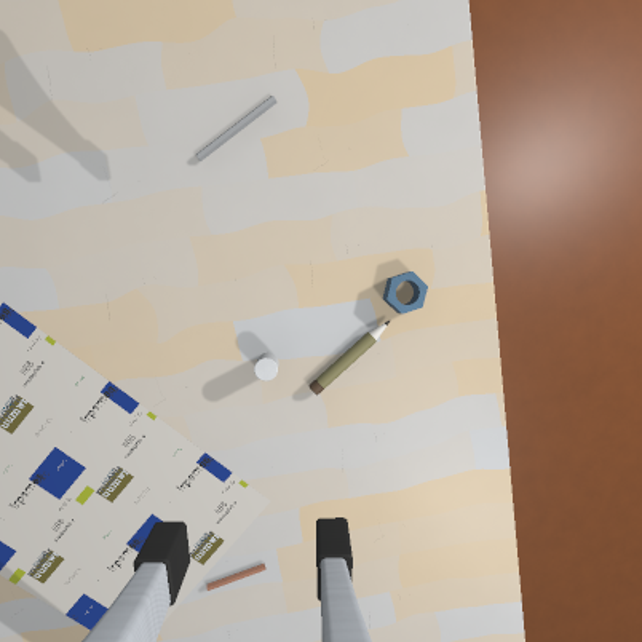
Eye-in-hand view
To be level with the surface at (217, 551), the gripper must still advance 216 millimeters.
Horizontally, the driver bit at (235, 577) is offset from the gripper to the left.
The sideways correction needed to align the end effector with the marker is 50 millimeters right.
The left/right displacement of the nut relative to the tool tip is 110 millimeters right.
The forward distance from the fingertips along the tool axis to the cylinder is 209 millimeters.
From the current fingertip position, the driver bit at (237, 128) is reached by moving 39 millimeters left, 175 millimeters up and 253 millimeters forward.
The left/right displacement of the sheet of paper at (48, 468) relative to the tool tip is 216 millimeters left.
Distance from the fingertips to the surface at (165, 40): 367 millimeters.
